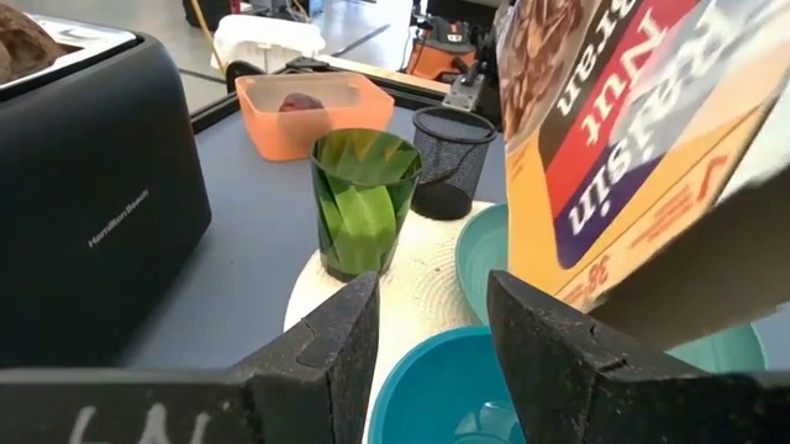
<question>How far above or below the gripper's pointing line is the dark-red fruit seen at (296, 105) in the wrist camera image? Use a full sentence.</question>
<answer>According to the wrist camera, the dark-red fruit seen at (296, 105) sits relative to the claw's center line at 27 mm up.</answer>
<question>what's the forward distance to the lime cup seen at (364, 196) from the fingertips along the gripper's pointing direction
Use a full sentence.</question>
<answer>The forward offset of the lime cup seen at (364, 196) from the gripper's fingertips along the gripper's pointing direction is 187 mm.</answer>
<question>Suppose you drive the end effector forward by 200 mm. Would you still come up short of the dark-red fruit seen at (296, 105)? True or false?</question>
<answer>True.</answer>
<question>how much the gripper must go left-right, up-down and front-back for touching the bowl seen at (446, 395)? Use a full sentence.</question>
<answer>In the end effector's own frame, reaching the bowl seen at (446, 395) takes a move of 20 mm to the right, 135 mm down and 108 mm forward.</answer>
<question>Relative to the gripper, how far over to the left or right is the dark-red fruit seen at (296, 105)? Use a full sentence.</question>
<answer>I need to move sideways to line up with the dark-red fruit seen at (296, 105), and the move is 139 mm to the left.</answer>
